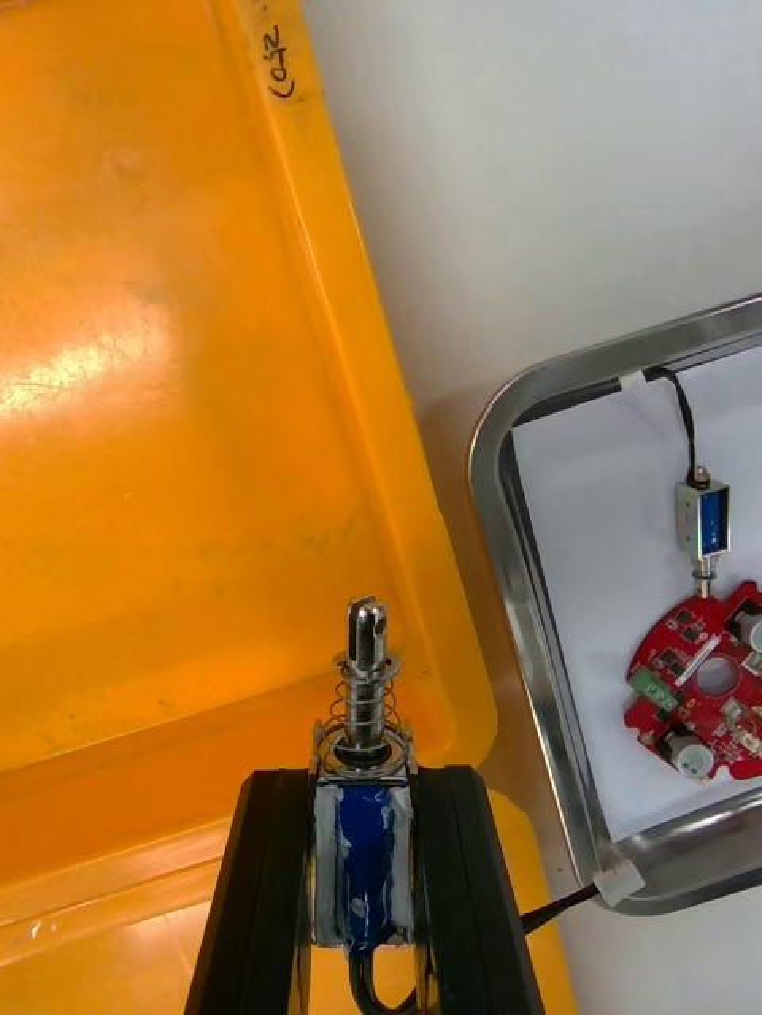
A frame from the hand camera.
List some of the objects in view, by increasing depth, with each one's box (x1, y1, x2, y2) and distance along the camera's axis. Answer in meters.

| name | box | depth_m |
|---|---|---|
| orange plastic tray | [0, 0, 495, 966] | 0.244 |
| white paper sheet | [514, 349, 762, 841] | 0.260 |
| red circuit board | [624, 582, 762, 780] | 0.277 |
| silver metal tray | [470, 297, 762, 915] | 0.289 |

